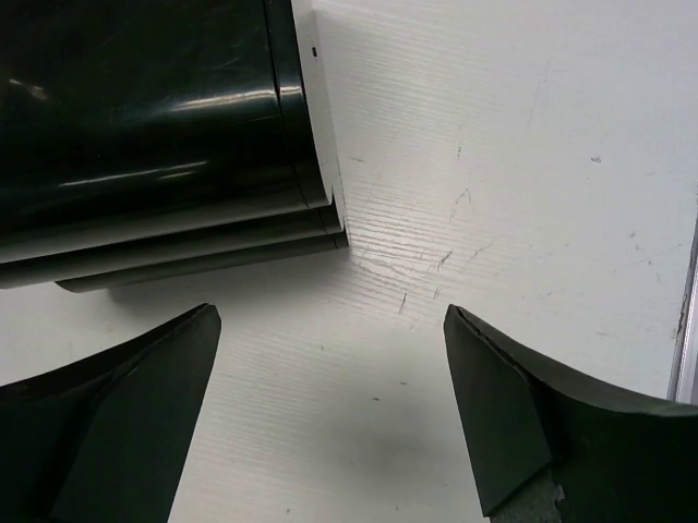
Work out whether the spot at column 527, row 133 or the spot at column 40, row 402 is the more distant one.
The spot at column 527, row 133 is more distant.
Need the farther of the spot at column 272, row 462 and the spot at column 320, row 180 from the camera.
That would be the spot at column 272, row 462.
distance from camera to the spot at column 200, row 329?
I'd say 132 millimetres.
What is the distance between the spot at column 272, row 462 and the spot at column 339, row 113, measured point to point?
257 millimetres or so.
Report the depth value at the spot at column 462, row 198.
I'd estimate 306 millimetres.
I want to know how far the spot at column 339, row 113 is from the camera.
The spot at column 339, row 113 sits about 318 millimetres away.
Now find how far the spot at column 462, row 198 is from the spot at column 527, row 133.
It's about 67 millimetres.
